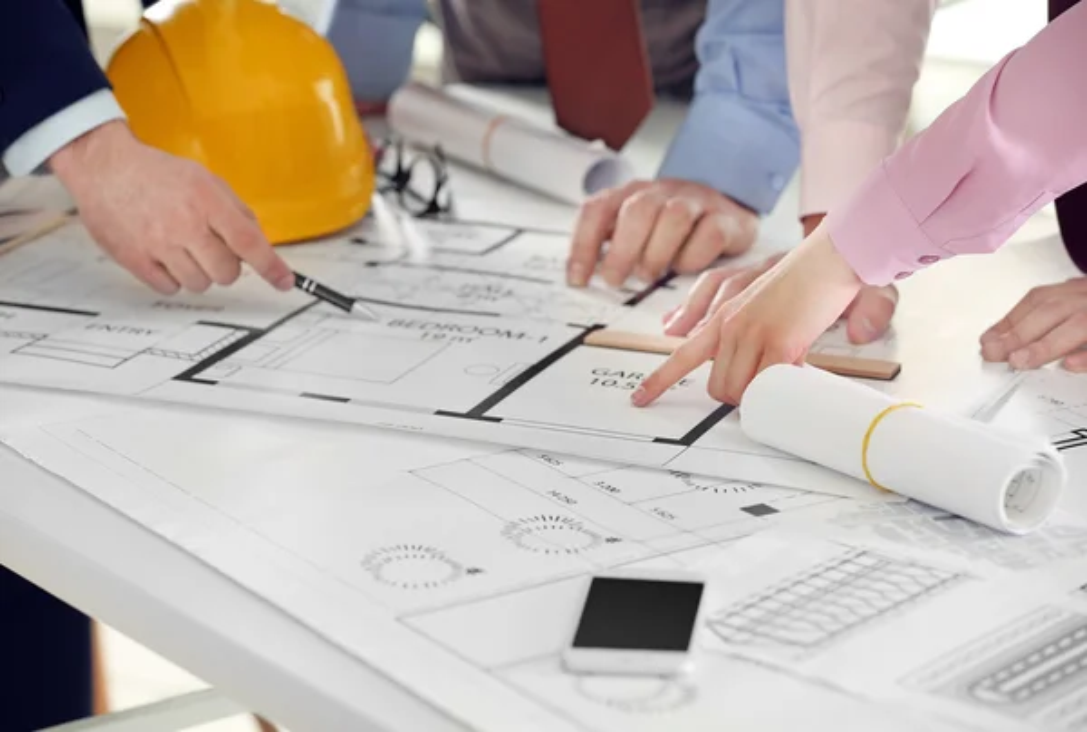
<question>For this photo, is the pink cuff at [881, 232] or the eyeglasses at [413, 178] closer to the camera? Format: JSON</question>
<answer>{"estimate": "pink cuff"}</answer>
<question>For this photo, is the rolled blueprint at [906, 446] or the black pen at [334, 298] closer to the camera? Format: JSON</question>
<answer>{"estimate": "rolled blueprint"}</answer>
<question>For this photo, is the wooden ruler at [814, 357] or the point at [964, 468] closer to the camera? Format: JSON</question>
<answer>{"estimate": "point at [964, 468]"}</answer>
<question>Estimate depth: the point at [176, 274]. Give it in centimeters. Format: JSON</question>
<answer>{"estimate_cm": 204.8}</answer>
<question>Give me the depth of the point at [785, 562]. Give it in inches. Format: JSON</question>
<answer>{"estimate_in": 60.2}</answer>
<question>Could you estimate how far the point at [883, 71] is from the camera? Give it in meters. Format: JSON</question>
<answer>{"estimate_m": 2.068}</answer>
